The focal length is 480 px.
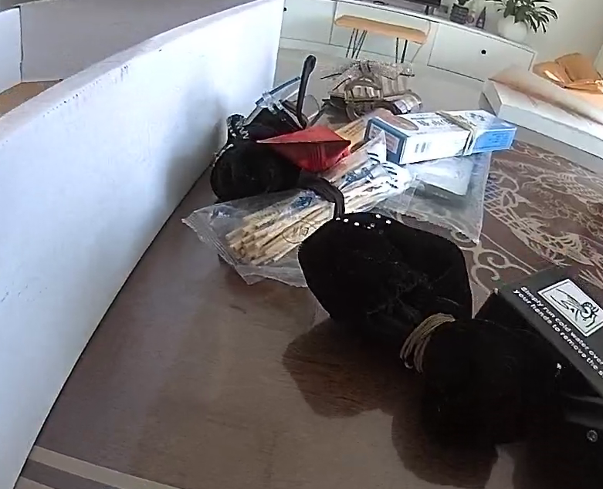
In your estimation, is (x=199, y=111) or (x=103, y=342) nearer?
(x=103, y=342)

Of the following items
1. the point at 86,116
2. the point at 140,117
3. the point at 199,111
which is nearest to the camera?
the point at 86,116

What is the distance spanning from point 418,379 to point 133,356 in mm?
124

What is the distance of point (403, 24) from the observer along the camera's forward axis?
102.88 inches

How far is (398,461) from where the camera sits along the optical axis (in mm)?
163

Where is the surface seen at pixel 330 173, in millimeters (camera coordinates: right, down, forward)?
(16, -41, 272)

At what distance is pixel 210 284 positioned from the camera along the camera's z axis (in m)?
0.23

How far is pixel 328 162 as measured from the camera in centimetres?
26.9

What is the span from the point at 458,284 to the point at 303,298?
0.08 metres

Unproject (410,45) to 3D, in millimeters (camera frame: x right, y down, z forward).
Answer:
(608, -1208, 2617)

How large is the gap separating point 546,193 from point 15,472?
431mm

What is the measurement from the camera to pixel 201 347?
199 mm

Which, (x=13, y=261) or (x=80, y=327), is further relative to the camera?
(x=80, y=327)

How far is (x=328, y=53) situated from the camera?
9.124 feet

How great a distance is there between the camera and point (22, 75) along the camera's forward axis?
1.552 feet

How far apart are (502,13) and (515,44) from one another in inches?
9.13

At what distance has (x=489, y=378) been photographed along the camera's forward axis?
0.505ft

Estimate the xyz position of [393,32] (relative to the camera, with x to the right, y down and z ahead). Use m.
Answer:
(0.467, -1.186, 2.398)

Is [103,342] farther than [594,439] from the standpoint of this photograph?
Yes

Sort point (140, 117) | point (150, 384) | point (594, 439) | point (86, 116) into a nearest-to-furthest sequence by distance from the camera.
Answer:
point (594, 439), point (86, 116), point (150, 384), point (140, 117)

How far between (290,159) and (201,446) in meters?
0.16

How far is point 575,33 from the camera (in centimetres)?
248.0

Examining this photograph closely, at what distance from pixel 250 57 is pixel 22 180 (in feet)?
0.88
